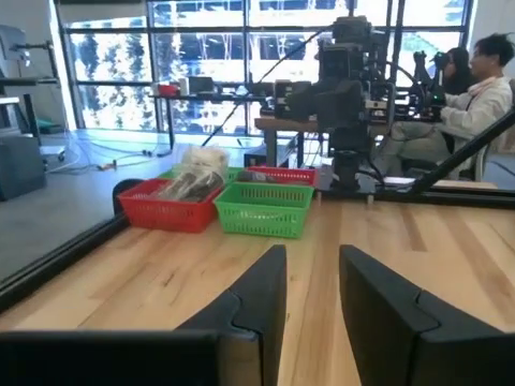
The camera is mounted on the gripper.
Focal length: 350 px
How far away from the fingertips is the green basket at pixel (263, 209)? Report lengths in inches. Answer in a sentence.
It measures 17.0 inches.
